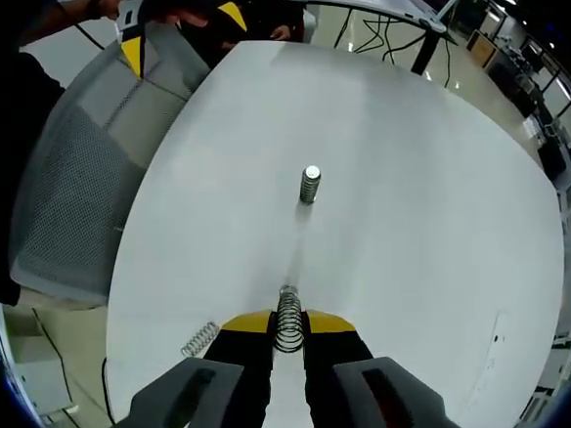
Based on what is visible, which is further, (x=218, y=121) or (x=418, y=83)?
(x=418, y=83)

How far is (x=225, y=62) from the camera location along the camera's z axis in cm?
30.9

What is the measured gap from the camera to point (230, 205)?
218 millimetres

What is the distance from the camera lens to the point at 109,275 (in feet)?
0.662

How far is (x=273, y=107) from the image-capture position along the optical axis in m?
0.261

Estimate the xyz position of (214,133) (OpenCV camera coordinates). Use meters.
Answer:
(-0.094, -0.108, 0.250)

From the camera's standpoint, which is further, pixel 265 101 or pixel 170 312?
pixel 265 101

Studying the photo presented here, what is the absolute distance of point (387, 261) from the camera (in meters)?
0.196

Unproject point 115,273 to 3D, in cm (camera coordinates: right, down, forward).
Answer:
(-22.3, 7.5, 19.6)

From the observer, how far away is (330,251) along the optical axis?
20.1cm

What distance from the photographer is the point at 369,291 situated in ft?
0.616

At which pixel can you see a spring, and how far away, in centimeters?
(286, 321), 10.7 centimeters

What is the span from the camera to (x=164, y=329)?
177mm

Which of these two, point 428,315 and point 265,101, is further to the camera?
point 265,101

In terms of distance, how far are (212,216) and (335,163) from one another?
151 mm

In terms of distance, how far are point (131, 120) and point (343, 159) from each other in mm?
328

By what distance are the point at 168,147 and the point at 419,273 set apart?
35.8cm

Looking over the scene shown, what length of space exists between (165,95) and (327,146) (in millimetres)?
283
